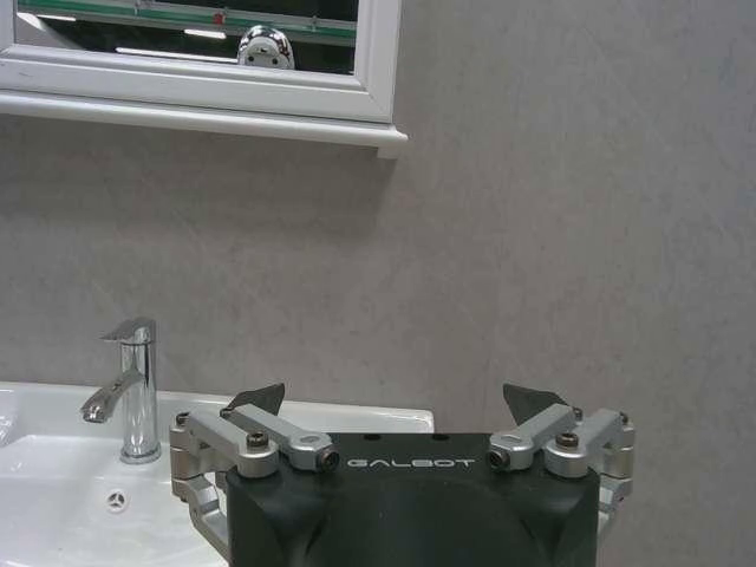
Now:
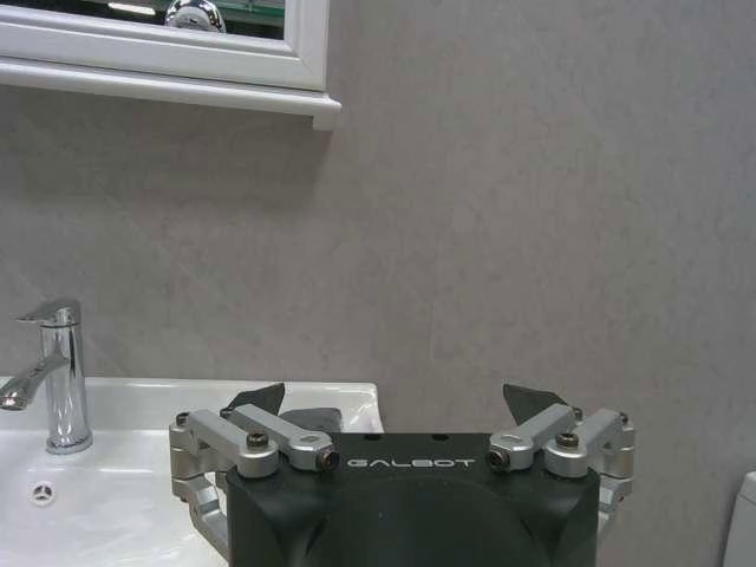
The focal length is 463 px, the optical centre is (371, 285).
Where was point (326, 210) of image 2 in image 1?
[388, 237]
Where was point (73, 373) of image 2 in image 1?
[147, 388]
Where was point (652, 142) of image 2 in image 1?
[736, 167]
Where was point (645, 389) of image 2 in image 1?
[724, 431]
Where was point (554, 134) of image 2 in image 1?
[625, 159]
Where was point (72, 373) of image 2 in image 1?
[146, 388]
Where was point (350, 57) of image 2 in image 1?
[415, 87]
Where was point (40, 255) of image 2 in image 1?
[122, 276]
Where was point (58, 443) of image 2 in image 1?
[131, 453]
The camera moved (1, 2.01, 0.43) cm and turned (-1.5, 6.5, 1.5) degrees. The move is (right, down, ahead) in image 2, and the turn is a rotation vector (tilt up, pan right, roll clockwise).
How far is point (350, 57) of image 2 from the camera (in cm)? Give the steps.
Match in image 1: (415, 87)
Lens distortion: small
With the camera's turn undone = (415, 87) rotated by (1.5, -6.5, -1.5) degrees = (357, 73)
Parallax in y = 73 - 57 = 16 px
Pixels from centre = 73 - 285 = -212 px
Depth = (focal length · move down - pixels from centre · move ahead) / parallax = (463 · 2.01 - (-212) · 0.43) / 16 = (930.63 - (-91.16)) / 16 = 1021.79 / 16 = 63.9 cm
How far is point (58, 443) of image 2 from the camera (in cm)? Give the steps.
Match in image 1: (131, 453)
Lens distortion: small
With the camera's turn undone = (131, 453) rotated by (1.5, -6.5, -1.5) degrees = (67, 458)
Parallax in y = 458 - 443 = 15 px
Pixels from centre = 458 - 285 = 173 px
Depth = (focal length · move down - pixels from centre · move ahead) / parallax = (463 · 2.01 - 173 · 0.43) / 15 = (930.63 - 74.39) / 15 = 856.24 / 15 = 57.1 cm
